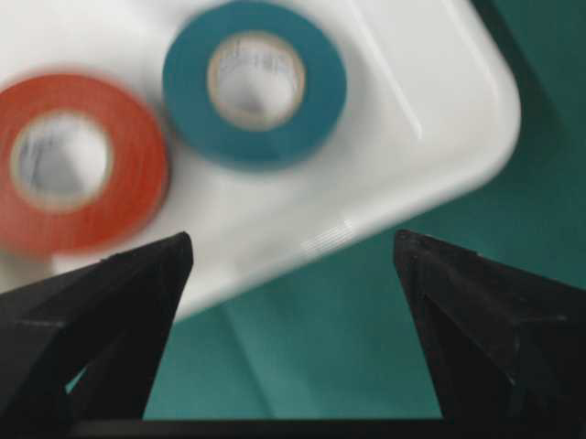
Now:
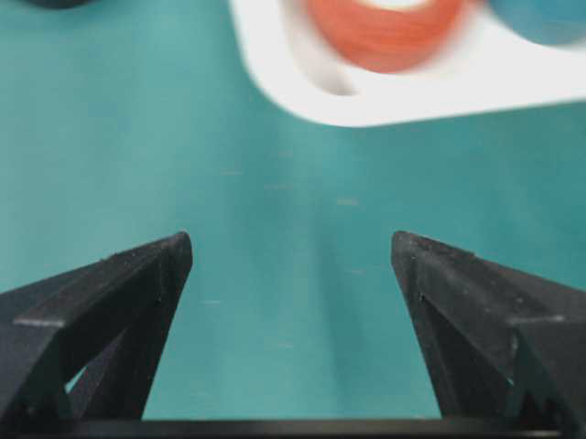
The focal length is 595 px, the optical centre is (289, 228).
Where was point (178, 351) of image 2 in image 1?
out of view
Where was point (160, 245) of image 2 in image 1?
on the gripper
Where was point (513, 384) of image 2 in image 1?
on the gripper
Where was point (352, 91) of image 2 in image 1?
hidden
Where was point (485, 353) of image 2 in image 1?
on the gripper
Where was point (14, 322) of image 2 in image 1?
on the gripper
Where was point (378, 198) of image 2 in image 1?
hidden
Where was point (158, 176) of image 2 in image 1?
out of view
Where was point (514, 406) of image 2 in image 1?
on the gripper
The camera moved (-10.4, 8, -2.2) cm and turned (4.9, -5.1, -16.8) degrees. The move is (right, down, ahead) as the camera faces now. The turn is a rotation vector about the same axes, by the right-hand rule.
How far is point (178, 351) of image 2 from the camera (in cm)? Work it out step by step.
Match in image 1: out of view, so can't triangulate
Depth ≈ 22.8 cm
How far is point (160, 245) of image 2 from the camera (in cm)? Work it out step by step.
Match in image 1: it moves with the camera, so can't triangulate
Depth ≈ 13.7 cm
